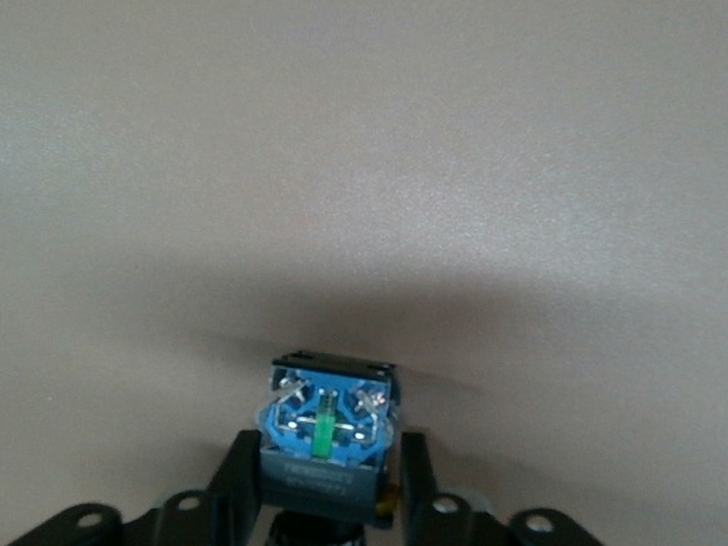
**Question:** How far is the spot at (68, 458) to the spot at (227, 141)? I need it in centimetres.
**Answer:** Approximately 11.8 cm.

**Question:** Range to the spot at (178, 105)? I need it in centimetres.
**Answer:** Depth: 17.0 cm.

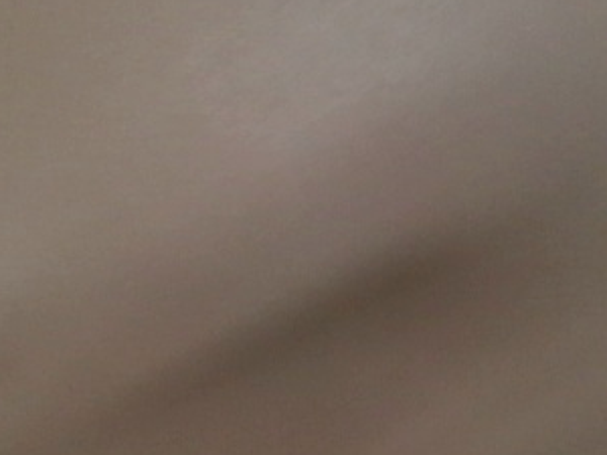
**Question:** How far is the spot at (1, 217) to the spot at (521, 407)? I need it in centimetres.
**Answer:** Approximately 34.8 cm.

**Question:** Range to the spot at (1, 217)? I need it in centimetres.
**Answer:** Depth: 49.3 cm.

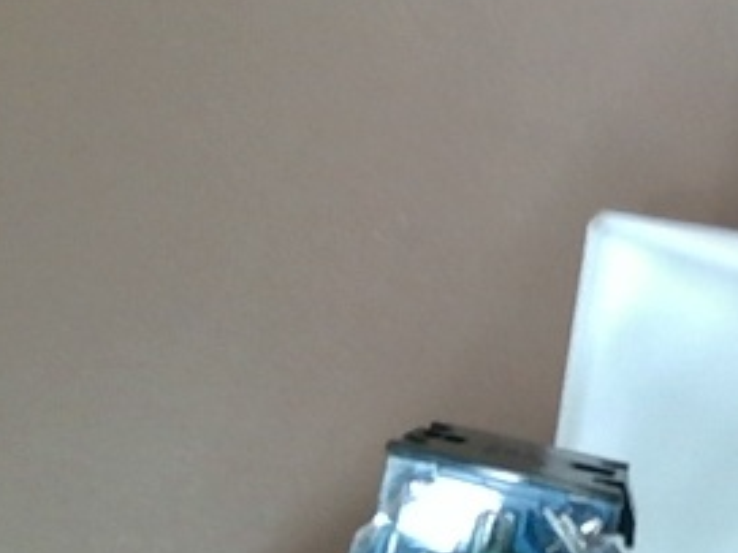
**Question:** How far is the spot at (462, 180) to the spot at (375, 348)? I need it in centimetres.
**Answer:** Approximately 7.6 cm.

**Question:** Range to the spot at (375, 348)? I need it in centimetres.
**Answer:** Depth: 41.8 cm.

